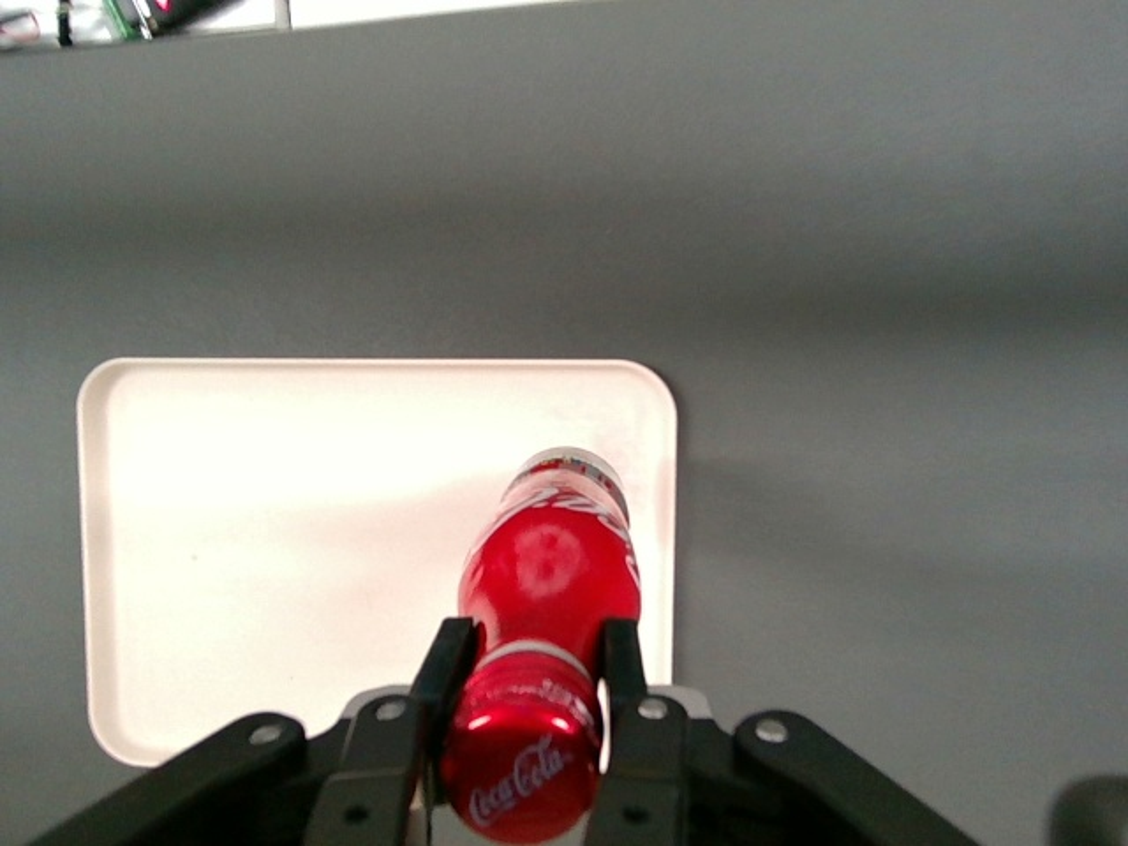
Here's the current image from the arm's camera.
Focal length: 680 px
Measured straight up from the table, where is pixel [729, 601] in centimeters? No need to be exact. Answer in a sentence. It's 0 cm up.
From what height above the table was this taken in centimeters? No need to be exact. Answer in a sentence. It's 40 cm up.
